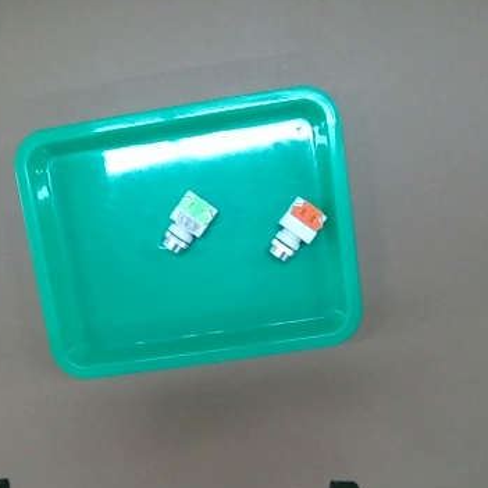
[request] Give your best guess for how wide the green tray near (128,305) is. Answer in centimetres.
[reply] 33.4
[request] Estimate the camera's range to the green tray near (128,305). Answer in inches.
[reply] 23.7
